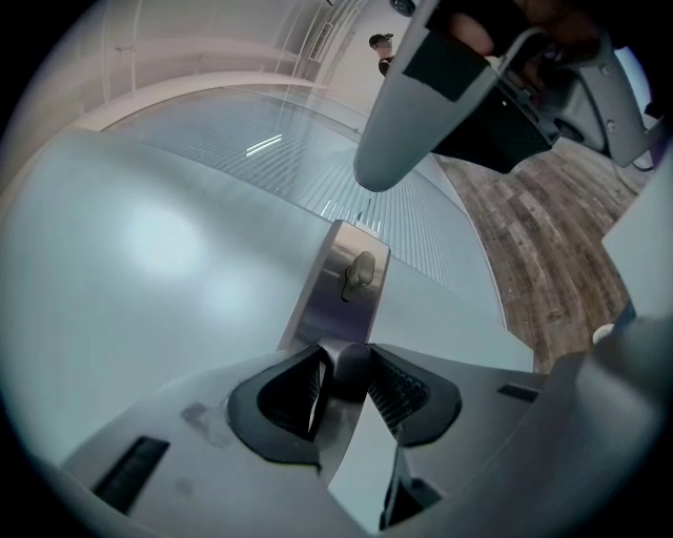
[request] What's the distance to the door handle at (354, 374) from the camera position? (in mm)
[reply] 81 millimetres, roughly.
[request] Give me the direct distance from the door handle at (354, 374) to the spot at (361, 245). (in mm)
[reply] The distance is about 100 millimetres.
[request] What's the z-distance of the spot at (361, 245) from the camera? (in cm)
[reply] That's 13.7 centimetres.
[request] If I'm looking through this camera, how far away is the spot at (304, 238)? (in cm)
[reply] Approximately 32.1 centimetres.
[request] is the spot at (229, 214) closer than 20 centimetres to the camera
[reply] no
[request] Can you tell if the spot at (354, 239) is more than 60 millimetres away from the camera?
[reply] yes
